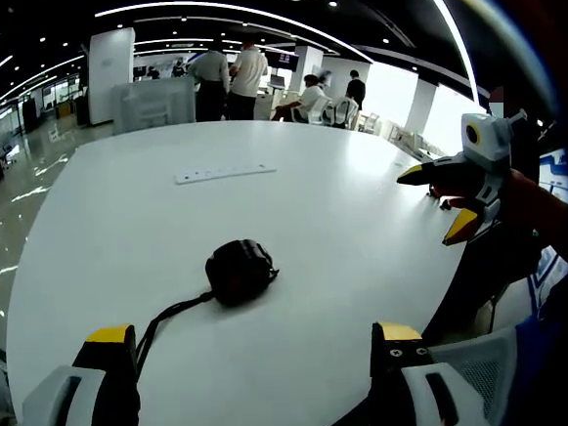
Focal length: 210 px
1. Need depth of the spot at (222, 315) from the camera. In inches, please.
9.6
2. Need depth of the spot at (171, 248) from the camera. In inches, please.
12.1
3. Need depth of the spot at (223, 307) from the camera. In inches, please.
10.0
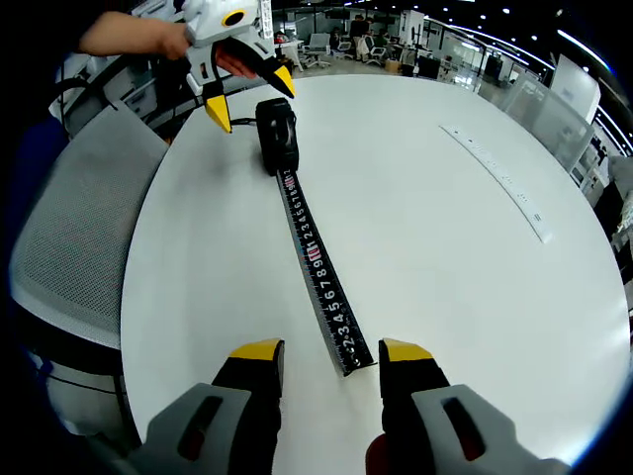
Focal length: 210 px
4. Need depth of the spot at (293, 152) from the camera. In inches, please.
9.0
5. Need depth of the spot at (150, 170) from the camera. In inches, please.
11.9
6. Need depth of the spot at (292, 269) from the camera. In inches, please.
7.2
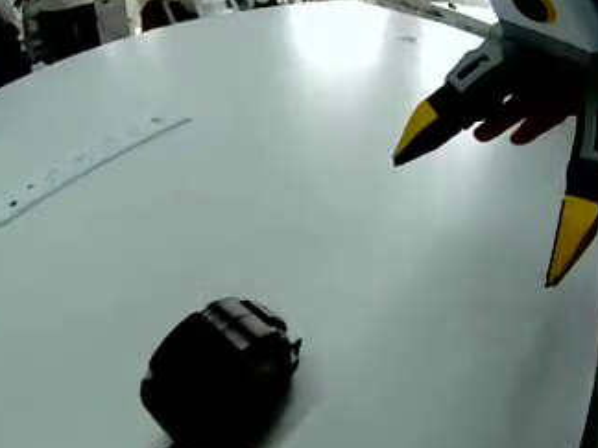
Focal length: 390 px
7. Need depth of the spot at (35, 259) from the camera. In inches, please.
11.9
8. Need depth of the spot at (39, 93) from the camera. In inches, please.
24.9
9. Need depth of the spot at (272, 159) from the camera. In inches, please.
17.0
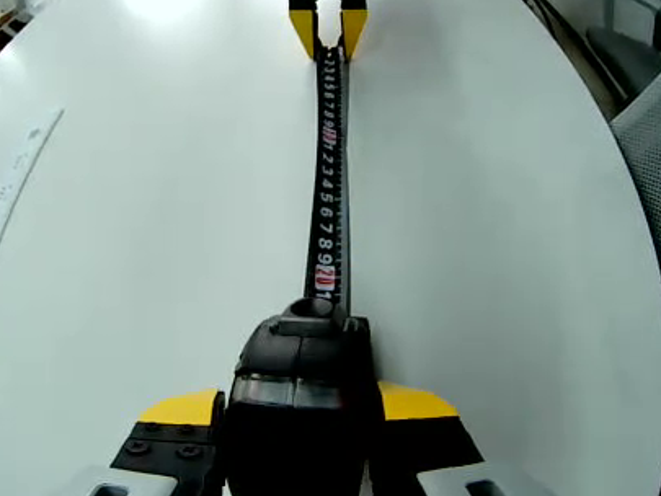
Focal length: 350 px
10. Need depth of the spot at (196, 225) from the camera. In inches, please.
8.2
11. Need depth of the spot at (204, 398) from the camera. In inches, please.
3.7
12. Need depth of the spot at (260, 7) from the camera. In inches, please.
12.8
